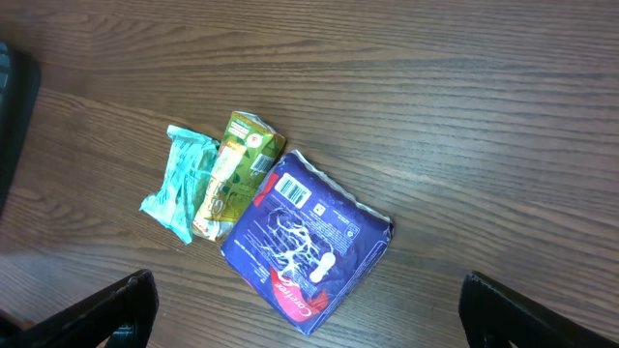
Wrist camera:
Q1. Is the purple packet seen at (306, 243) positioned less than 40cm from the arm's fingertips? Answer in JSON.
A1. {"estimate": true}

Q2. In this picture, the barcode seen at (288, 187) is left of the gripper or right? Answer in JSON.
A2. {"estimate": "left"}

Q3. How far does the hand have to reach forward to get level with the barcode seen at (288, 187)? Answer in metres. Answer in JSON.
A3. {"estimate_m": 0.188}

